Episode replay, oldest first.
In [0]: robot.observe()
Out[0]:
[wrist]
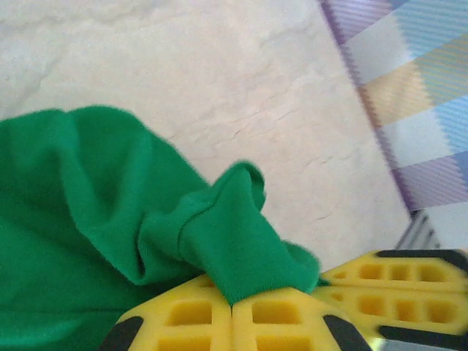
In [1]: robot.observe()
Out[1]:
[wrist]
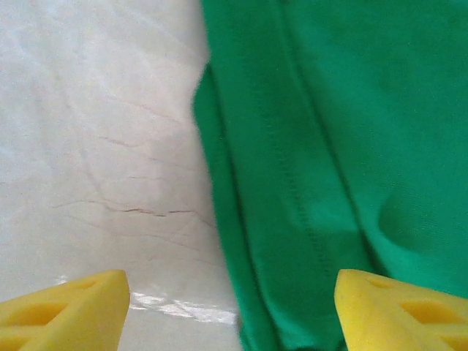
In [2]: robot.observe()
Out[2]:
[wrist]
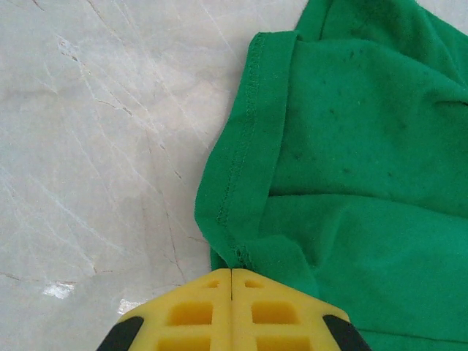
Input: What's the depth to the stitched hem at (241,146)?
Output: 12.6cm
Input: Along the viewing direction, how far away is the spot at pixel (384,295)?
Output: 15.9cm
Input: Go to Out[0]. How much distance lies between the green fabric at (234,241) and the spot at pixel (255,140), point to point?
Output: 22.8cm
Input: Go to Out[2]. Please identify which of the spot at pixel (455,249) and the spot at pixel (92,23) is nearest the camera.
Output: The spot at pixel (92,23)
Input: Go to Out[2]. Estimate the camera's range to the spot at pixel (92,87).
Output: 13.3cm
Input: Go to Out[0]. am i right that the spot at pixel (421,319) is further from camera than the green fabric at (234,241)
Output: Yep
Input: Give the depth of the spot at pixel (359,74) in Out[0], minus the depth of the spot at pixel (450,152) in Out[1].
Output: 41.9cm
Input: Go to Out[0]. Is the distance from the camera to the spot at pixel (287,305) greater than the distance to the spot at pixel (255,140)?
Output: Nope
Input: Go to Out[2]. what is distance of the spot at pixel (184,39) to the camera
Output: 13.9cm
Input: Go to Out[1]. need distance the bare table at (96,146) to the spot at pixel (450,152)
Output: 14.7cm
